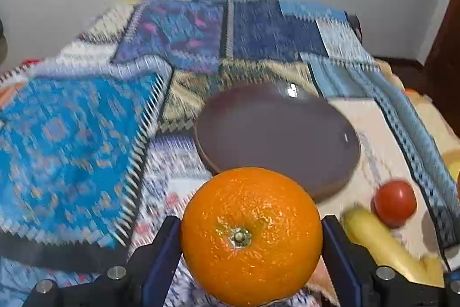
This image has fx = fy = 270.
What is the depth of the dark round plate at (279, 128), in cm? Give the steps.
Actual size ≈ 19.1 cm
Opposite edges: (200, 113), (359, 158)
Apparent size = √((359 - 200)² + (158 - 113)²) = 165 px
Distance from the camera = focal length · actual size / apparent size = 270 · 19.1 / 165 = 31.3 cm
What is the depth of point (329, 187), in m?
0.251
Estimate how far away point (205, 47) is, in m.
0.463
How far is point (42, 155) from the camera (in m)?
0.222
